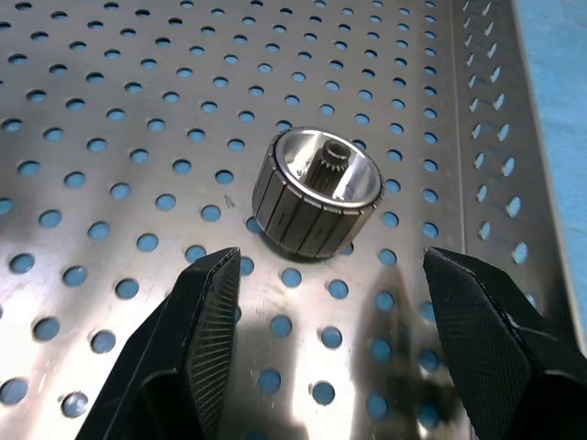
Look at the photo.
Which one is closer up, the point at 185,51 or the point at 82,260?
the point at 82,260
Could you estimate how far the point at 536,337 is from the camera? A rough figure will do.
approx. 6 centimeters
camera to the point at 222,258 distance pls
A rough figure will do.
approx. 10 centimeters
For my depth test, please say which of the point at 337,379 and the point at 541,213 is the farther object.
the point at 541,213
